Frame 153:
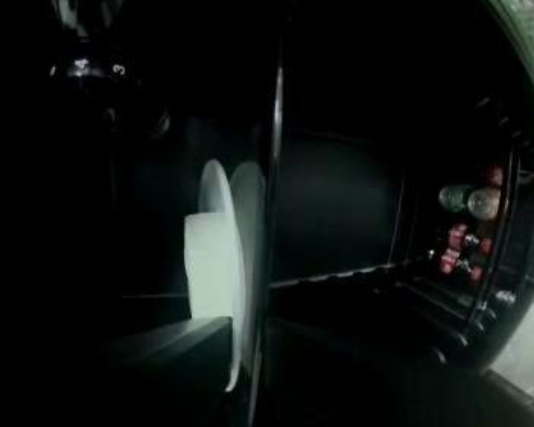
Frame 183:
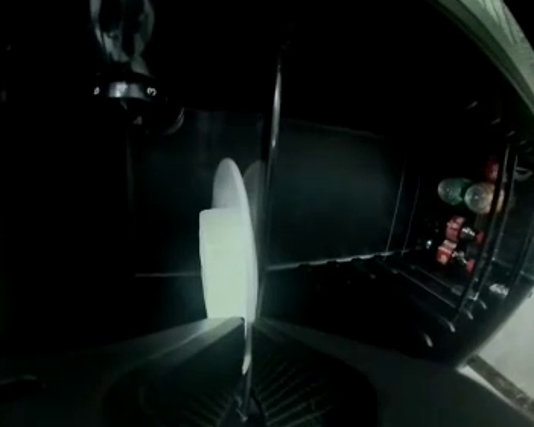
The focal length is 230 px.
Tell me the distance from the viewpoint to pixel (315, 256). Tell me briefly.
It's about 18.2 in away.
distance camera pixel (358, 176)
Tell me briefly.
The camera is 17.1 in from pixel (358, 176).
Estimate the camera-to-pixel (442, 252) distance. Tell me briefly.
The depth is 18.7 in.
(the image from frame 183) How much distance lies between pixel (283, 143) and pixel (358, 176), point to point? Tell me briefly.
roughly 6.6 in
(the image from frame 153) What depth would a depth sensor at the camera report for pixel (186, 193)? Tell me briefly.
It's 12.6 in away.
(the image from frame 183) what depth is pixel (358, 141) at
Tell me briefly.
Roughly 16.3 in.
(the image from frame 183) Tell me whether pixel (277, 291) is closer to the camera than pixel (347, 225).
Yep.
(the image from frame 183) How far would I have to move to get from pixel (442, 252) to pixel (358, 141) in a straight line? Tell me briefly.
They're about 13.4 in apart.
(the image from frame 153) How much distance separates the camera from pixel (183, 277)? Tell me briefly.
Roughly 13.4 in.
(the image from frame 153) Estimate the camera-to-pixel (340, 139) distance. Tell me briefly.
Pixel (340, 139) sits about 15.1 in away.
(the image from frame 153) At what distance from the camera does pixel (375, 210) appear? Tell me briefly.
It's about 17.4 in away.
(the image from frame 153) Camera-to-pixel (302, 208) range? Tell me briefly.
I'd estimate 15.4 in.
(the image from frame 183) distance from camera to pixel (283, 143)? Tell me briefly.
I'd say 14.9 in.
